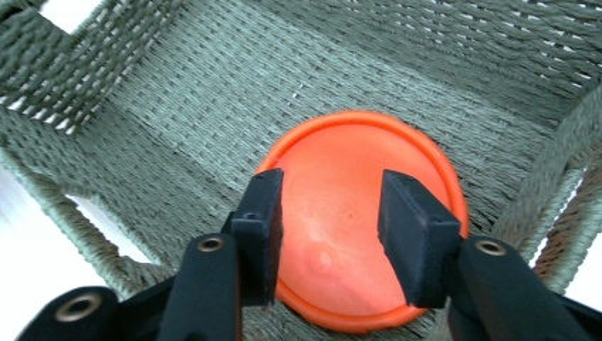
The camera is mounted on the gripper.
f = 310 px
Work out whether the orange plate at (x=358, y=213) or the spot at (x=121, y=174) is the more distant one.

the spot at (x=121, y=174)

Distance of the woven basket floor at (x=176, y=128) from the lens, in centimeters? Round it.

30 centimeters

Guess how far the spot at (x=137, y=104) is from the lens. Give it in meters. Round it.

0.32 meters

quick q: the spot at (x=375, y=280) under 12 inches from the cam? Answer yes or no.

yes

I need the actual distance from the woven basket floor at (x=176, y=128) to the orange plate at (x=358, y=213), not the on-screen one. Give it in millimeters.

194 millimeters

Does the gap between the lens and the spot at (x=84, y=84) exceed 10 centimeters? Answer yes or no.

yes

